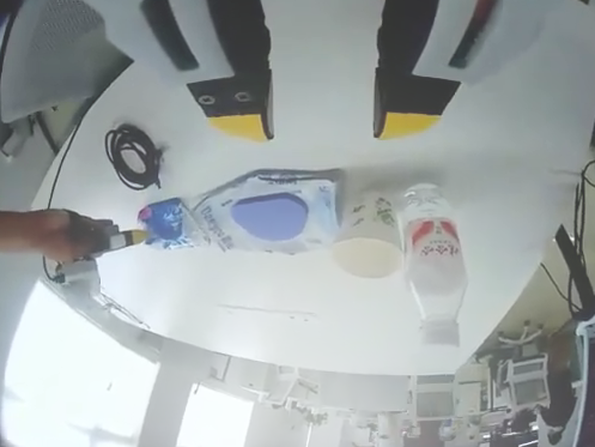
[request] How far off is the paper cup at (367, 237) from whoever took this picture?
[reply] Somewhere near 22.6 centimetres.
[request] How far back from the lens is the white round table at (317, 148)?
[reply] Around 25.1 centimetres.
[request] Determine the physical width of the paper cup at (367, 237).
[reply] It's about 6.0 centimetres across.
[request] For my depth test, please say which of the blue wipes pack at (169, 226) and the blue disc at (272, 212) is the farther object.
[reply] That would be the blue wipes pack.
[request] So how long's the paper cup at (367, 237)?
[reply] Around 9.1 centimetres long.
